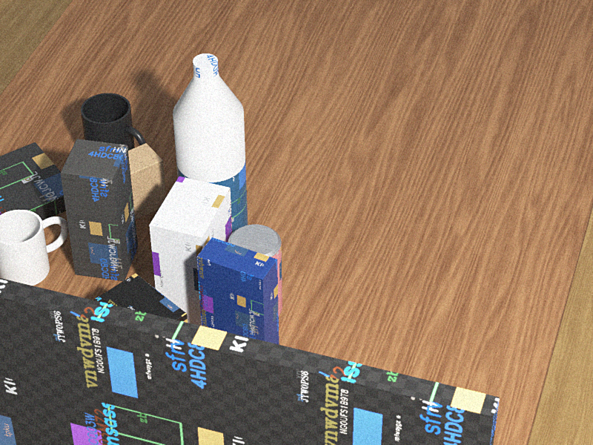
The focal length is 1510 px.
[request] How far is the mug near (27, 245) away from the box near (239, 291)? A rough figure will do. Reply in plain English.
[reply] Straight line: 0.3 m.
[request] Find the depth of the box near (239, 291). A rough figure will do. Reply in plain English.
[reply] Close to 1.8 m.
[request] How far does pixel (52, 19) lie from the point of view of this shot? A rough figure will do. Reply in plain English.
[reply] The camera is 4.0 m from pixel (52, 19).
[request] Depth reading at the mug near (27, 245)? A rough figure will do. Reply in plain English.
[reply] Roughly 1.9 m.
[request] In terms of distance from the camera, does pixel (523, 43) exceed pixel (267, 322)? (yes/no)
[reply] Yes
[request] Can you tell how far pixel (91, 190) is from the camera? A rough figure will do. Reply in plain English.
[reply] Depth: 1.9 m.
